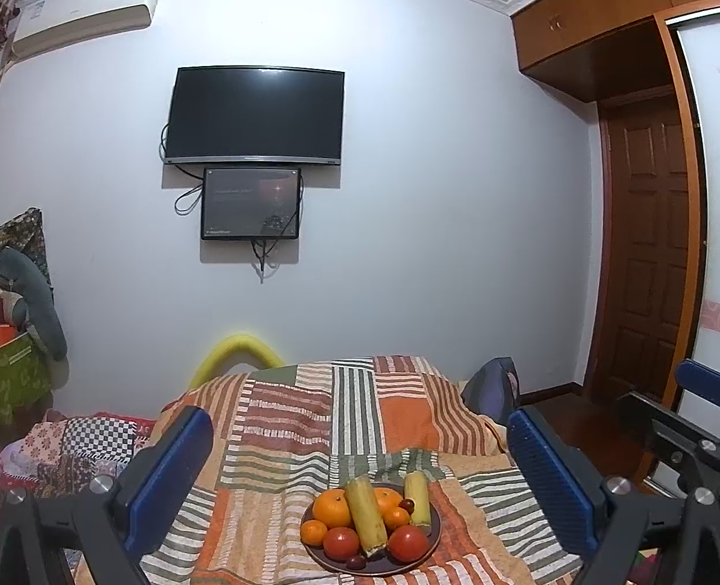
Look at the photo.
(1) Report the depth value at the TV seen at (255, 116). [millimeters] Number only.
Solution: 1274
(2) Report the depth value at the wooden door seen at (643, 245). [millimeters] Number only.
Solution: 1595
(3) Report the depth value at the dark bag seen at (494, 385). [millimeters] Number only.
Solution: 1580
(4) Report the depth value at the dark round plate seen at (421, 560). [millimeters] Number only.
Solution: 342
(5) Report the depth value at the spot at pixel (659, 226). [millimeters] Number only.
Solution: 1474
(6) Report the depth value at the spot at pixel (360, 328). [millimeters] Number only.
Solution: 1607
